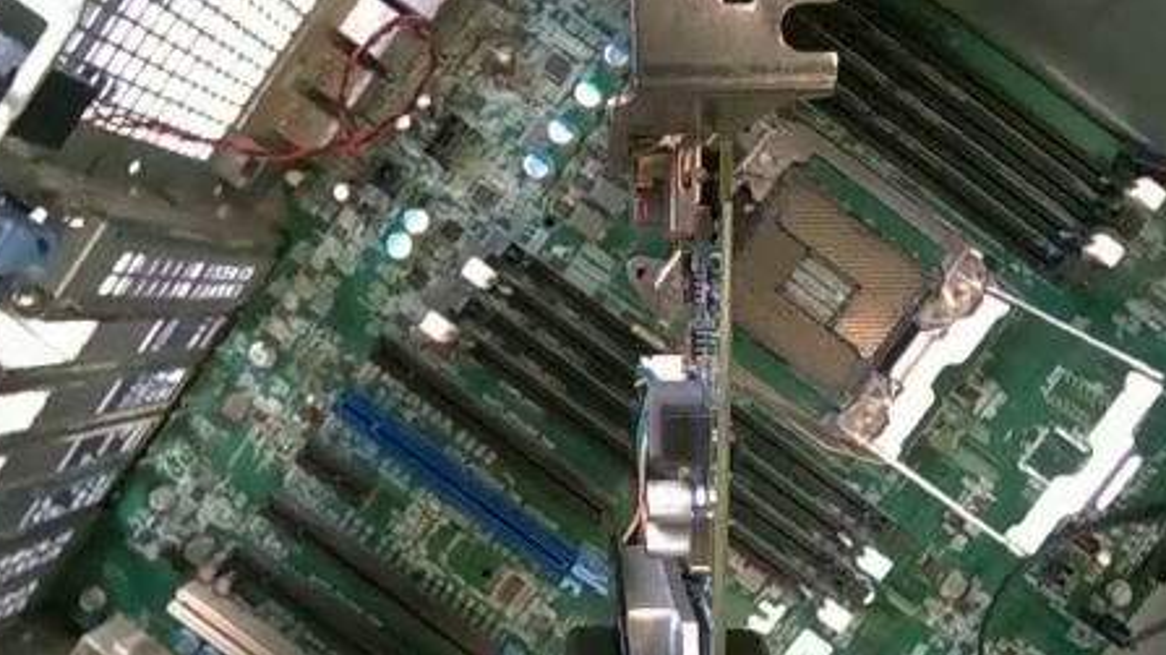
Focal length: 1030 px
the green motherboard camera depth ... 321 mm
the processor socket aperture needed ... 59 mm
